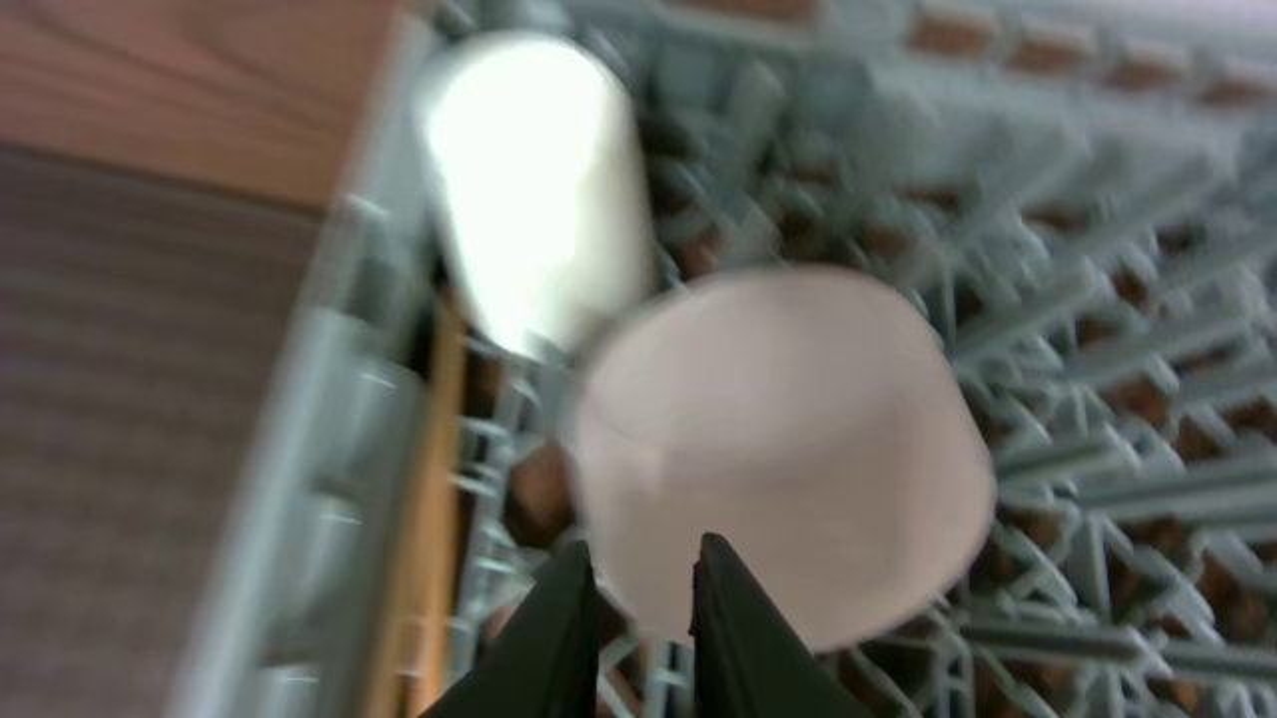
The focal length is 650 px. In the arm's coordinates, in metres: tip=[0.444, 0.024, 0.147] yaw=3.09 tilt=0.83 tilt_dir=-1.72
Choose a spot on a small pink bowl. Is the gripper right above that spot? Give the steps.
Small pink bowl: at (777, 449)
Going straight down, the gripper lands at: (589, 612)
Gap right in the picture: about 0.042 m
Gap up in the picture: about 0.037 m
Picture right, in the arm's axes = (cos(yaw), sin(yaw)) = (cos(3.09), sin(3.09)) = (-0.999, 0.052)
Picture up, in the arm's axes = (-sin(yaw), cos(yaw)) = (-0.052, -0.999)
Move = gap right * picture right + gap up * picture up = 0.042 * (-0.999, 0.052) + 0.037 * (-0.052, -0.999) = (-0.044, -0.035) m
New position = tip + move = (0.444, 0.024) + (-0.044, -0.035) = (0.400, -0.011) m
Length of the move = sqrt((-0.044)^2 + (-0.035)^2) = 0.056 m
Lined up (within 0.02 m)? 0.056 >= 0.02, so no
